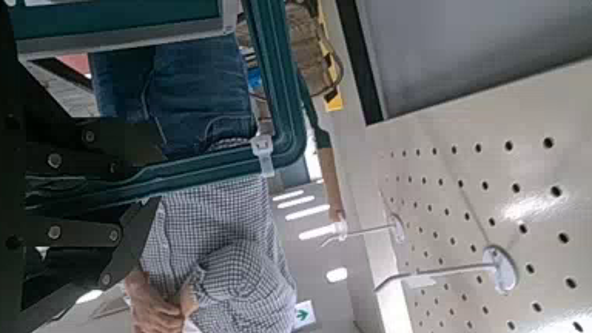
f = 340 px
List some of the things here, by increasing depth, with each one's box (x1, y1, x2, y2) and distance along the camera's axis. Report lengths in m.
1. white metal hook: [375, 245, 518, 294]; 0.256 m
2. white metal hook: [319, 214, 405, 250]; 0.407 m
3. green exit sign: [294, 301, 316, 331]; 3.350 m
4. ceiling light: [327, 267, 348, 284]; 3.541 m

